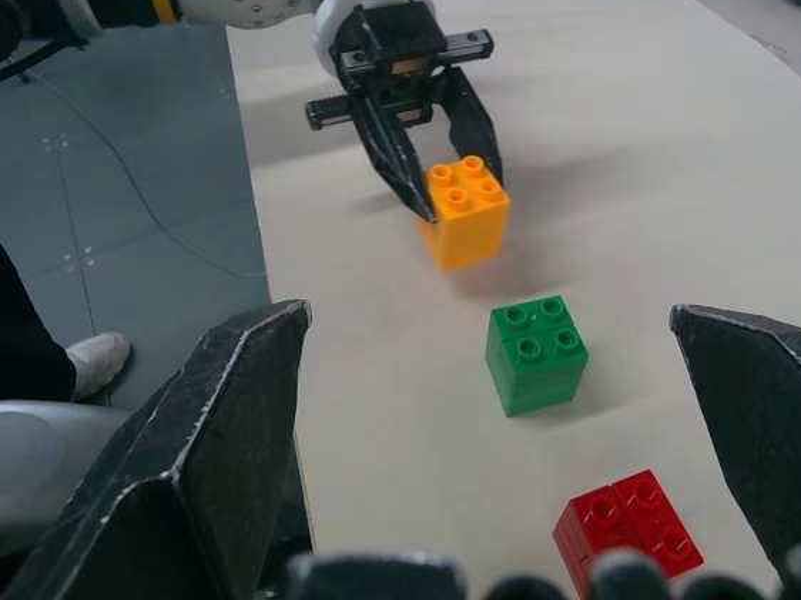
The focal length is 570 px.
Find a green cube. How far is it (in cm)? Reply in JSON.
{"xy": [536, 354], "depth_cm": 21.1}
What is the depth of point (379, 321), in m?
0.27
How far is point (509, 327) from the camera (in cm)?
22.1
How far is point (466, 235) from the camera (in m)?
0.25
